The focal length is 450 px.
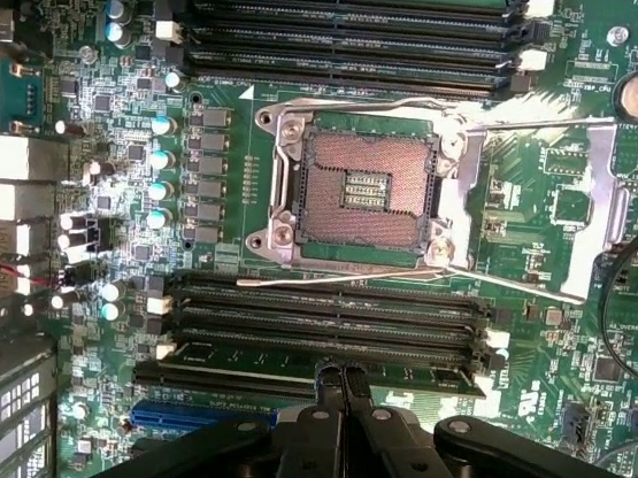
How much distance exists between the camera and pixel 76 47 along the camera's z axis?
202mm

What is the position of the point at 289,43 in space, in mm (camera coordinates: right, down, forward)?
(-13, -84, 195)

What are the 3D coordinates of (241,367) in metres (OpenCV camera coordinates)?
(-0.032, 0.053, 0.187)

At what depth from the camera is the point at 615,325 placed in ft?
0.678

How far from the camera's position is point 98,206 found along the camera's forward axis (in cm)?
20.8

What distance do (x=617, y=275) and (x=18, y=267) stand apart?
25.7 cm

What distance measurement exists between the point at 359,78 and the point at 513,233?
0.097 metres

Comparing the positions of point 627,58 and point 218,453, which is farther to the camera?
point 627,58

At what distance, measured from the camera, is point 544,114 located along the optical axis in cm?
19.7

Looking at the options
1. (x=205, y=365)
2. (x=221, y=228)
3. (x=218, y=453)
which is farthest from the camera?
(x=221, y=228)

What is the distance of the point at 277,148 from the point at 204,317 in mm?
85

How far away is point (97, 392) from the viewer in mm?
220

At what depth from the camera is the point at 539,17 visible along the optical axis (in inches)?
7.18

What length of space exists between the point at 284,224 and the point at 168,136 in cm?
6.6

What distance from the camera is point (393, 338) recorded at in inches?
8.23

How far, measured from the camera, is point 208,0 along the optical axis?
19.3 cm

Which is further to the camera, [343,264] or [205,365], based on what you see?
[343,264]

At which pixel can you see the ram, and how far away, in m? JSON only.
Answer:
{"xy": [275, 361], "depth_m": 0.198}
